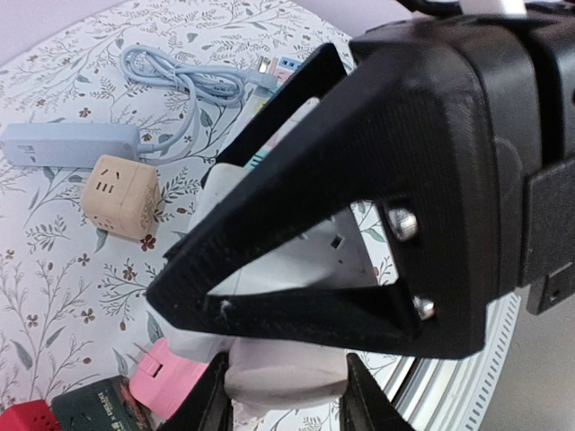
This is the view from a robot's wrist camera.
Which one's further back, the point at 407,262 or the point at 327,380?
The point at 327,380, I'd say.
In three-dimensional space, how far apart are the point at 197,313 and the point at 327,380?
About 4 centimeters.
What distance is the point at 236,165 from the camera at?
12 centimeters, roughly.
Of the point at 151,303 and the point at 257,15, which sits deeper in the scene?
The point at 257,15, it's more distant.
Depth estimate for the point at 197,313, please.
Looks like 7 centimeters.
